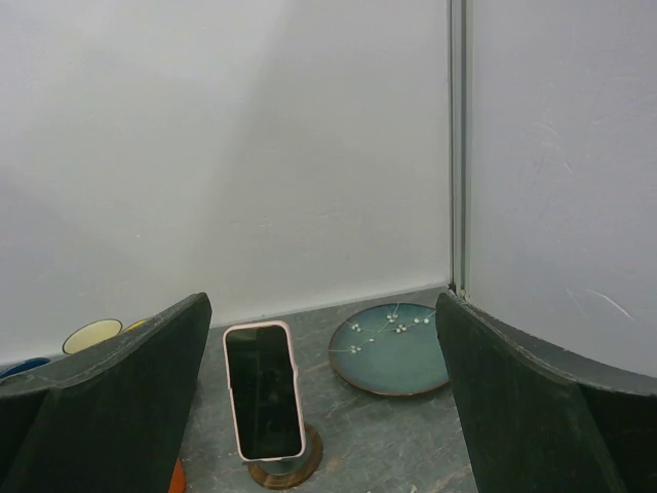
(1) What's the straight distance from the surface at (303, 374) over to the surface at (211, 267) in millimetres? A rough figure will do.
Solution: 275mm.
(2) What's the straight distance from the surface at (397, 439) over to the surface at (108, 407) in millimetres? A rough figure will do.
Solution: 480mm.
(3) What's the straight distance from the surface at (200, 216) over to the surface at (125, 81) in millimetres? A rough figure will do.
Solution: 240mm.
